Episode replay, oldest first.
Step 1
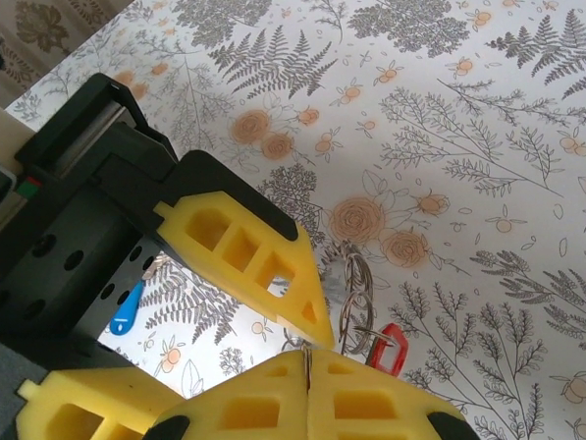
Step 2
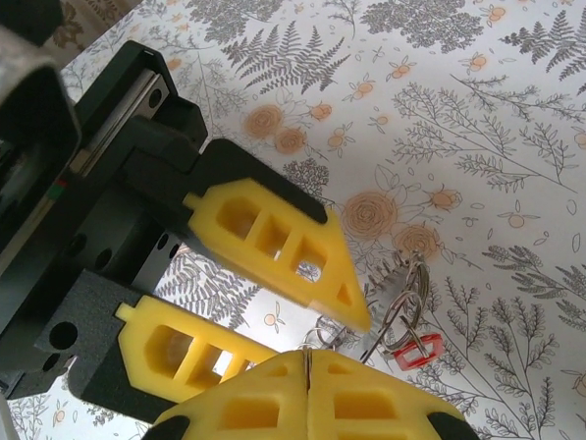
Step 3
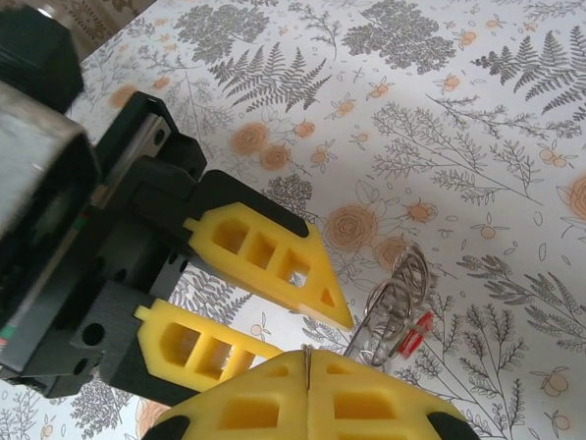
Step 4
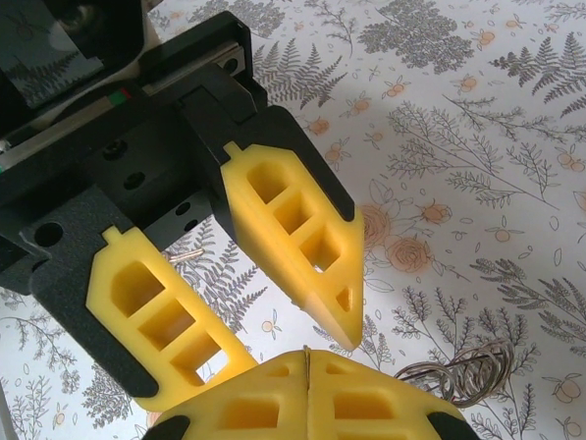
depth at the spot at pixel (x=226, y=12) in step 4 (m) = 0.124
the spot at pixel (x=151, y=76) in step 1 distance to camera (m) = 0.454
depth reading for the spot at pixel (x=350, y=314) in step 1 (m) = 0.248
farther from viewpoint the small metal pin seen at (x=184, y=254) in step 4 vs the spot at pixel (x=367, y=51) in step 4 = spot at pixel (x=367, y=51) in step 4
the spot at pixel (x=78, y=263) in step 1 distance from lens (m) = 0.112
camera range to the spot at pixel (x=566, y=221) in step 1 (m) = 0.234
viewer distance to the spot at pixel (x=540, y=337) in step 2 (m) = 0.212
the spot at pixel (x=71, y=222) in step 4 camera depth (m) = 0.096
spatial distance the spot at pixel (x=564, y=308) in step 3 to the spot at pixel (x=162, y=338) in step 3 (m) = 0.234
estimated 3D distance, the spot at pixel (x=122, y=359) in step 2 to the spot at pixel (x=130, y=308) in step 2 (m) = 0.012
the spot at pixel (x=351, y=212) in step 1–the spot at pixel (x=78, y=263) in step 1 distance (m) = 0.205
